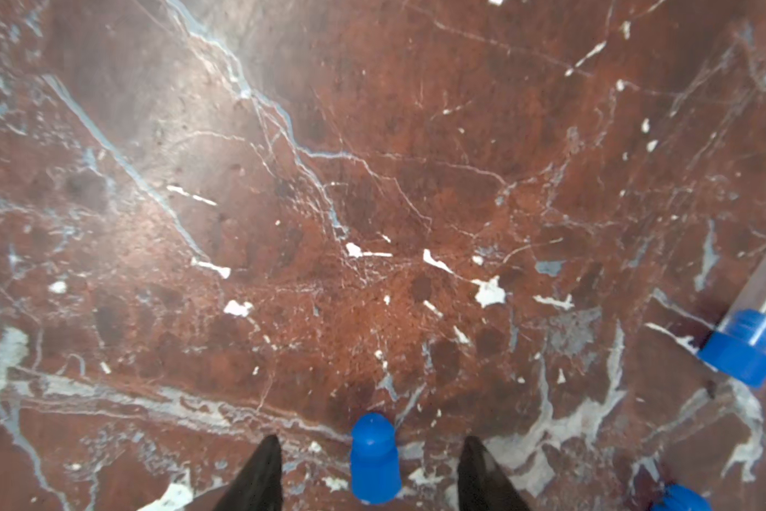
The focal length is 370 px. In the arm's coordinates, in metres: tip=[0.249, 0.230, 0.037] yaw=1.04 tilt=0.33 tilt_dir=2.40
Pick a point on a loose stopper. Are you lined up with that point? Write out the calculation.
Loose stopper: pixel (373, 464)
Where the gripper would land: (362, 388)
Offset right in the picture ≈ 0.004 m
Offset up in the picture ≈ -0.019 m
Picture right, in the arm's axes = (cos(yaw), sin(yaw)) = (cos(1.04), sin(1.04)) = (0.506, 0.862)
Picture up, in the arm's axes = (-sin(yaw), cos(yaw)) = (-0.862, 0.506)
Move = offset right · picture right + offset up · picture up = 0.004 · (0.506, 0.862) + (-0.019) · (-0.862, 0.506) = (0.018, -0.006) m
New position = tip + move = (0.249, 0.230) + (0.018, -0.006) = (0.267, 0.224) m
Distance to move = √(0.018² + (-0.006)²) = 0.019 m
Lined up (within 0.02 m)? 0.019 < 0.02, so yes
